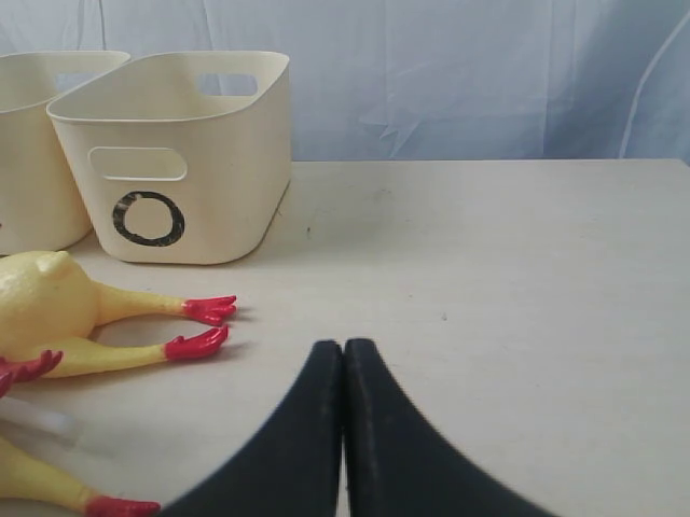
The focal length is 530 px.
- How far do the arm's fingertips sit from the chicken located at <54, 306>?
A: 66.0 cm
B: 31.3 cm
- B: 31.3 cm
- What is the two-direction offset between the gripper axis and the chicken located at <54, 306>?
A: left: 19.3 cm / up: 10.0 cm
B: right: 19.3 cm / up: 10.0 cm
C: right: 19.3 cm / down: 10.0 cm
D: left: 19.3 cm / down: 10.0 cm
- D: left: 19.3 cm / down: 10.0 cm
